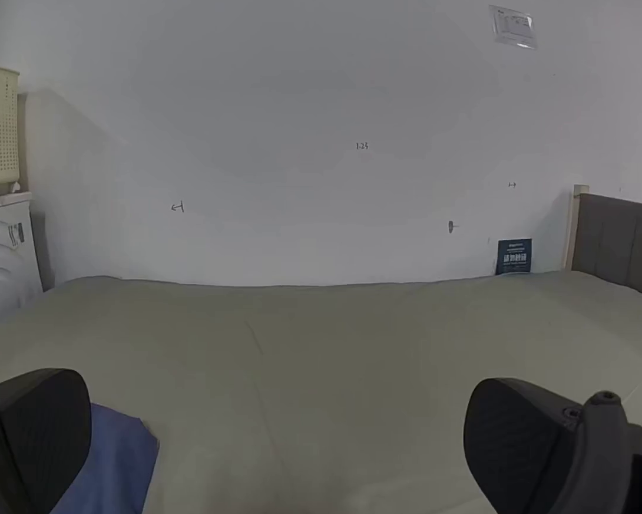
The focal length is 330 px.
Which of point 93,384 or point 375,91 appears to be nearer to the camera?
point 93,384

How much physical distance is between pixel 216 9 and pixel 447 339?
1.237 metres

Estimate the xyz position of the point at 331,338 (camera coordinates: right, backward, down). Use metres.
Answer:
(0.026, -0.778, 0.193)

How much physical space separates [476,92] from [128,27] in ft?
4.292

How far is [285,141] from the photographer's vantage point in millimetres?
1052

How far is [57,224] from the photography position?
3.476 feet

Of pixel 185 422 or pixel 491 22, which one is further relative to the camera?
pixel 491 22

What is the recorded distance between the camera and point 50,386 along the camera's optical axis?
2.48 inches

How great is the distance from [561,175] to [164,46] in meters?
1.642

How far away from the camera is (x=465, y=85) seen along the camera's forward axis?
1.046 metres

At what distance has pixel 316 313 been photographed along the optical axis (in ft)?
3.008

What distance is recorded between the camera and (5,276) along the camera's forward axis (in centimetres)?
79.1

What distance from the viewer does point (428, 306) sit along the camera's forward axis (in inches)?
37.22

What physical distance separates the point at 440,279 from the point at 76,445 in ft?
4.185

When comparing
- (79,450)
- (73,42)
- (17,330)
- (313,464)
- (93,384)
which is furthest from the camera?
(73,42)

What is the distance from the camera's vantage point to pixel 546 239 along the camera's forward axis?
1.233 meters

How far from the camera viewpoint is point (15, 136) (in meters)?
0.863

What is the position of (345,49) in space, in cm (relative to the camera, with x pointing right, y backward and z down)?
(9.9, -98.0, -69.0)

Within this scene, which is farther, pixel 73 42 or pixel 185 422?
pixel 73 42

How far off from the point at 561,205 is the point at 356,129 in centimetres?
95.6

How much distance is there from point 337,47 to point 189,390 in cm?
108.1

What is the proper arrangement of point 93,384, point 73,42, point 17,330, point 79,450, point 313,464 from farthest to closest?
point 73,42 > point 17,330 > point 93,384 > point 313,464 > point 79,450

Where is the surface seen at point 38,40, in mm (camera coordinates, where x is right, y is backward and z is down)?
(-1143, -823, -868)
